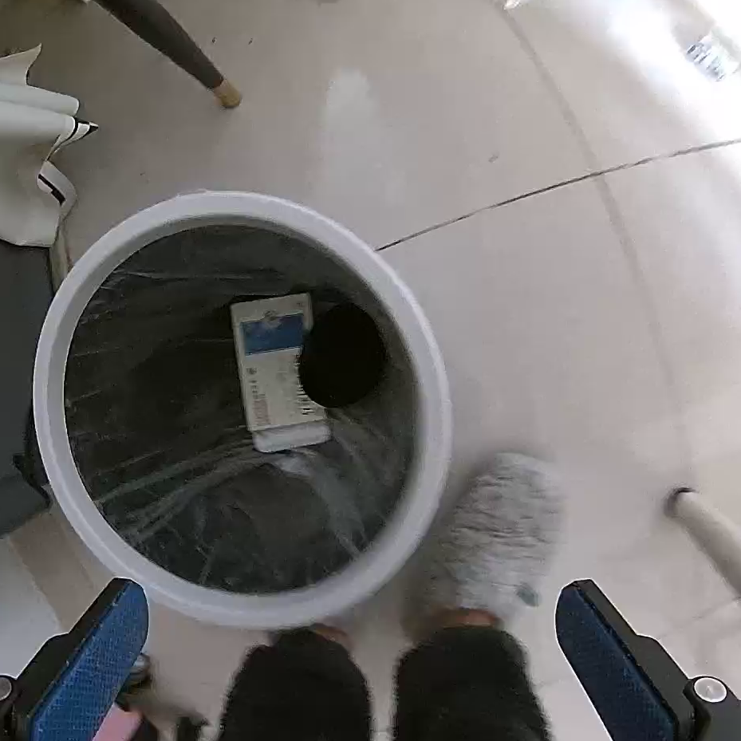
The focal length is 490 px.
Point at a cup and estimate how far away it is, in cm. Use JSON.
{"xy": [341, 354], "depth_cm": 38.3}
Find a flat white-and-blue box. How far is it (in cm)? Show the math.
Pixel: (275, 379)
Endpoints: (268, 298), (291, 450)
Span in pixels = sqrt((291 - 268)^2 + (450 - 298)^2) = 154 px
True span ≈ 13.2 cm
Depth = focal length * true span / span in pixels = 490 * 13.2 / 154 = 42.0 cm
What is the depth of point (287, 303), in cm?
39.2
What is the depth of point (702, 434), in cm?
45.0
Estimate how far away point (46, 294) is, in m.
0.48
